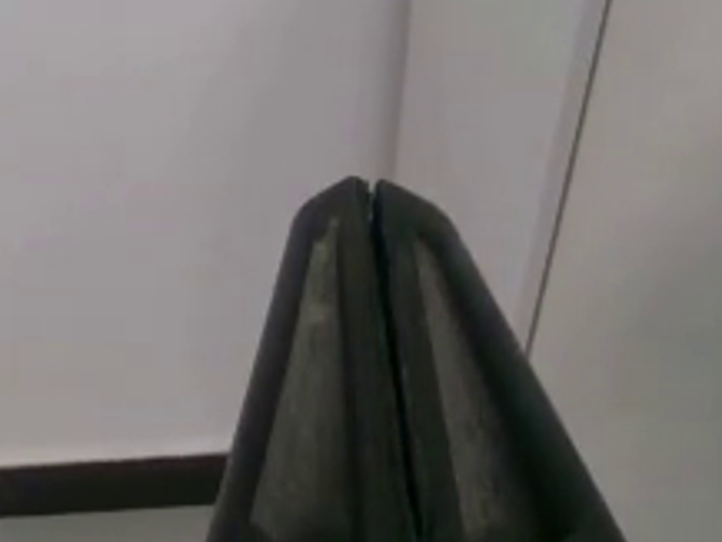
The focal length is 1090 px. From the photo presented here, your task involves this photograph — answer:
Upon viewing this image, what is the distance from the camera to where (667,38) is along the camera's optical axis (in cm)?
39.3

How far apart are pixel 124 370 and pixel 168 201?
155 mm

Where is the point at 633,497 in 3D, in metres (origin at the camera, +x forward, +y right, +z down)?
(0.569, 0.139, 0.116)

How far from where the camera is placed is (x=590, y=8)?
38.2 cm

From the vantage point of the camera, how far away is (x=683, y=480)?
1.853 ft

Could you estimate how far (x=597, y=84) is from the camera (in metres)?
0.401

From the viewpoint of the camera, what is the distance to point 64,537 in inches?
32.36

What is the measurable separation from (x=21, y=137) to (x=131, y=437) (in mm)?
277

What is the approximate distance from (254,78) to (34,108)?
128 mm

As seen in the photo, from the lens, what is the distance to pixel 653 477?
1.828 ft

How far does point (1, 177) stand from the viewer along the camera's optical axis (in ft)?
2.103

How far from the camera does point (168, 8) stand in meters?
0.591

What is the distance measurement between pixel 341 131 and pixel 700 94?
0.287 meters

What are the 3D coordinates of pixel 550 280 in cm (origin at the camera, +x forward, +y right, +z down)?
(45.5, 7.7, 0.4)

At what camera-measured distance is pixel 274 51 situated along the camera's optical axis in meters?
0.619

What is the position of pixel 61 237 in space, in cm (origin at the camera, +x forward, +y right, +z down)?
(67.7, -18.9, -2.1)
